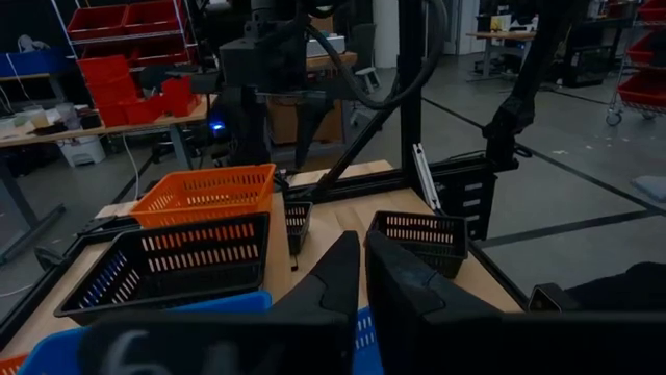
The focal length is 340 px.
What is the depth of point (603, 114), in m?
4.042
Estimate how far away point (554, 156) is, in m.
3.065
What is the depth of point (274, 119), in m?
2.538
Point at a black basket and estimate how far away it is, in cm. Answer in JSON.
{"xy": [431, 234], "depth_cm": 60.4}
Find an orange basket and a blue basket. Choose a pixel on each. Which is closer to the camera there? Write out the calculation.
Orange basket: at (200, 196), depth ≈ 47.3 cm
Blue basket: at (54, 357), depth ≈ 19.6 cm
Depths: 19.6 < 47.3
Closer to the camera: blue basket
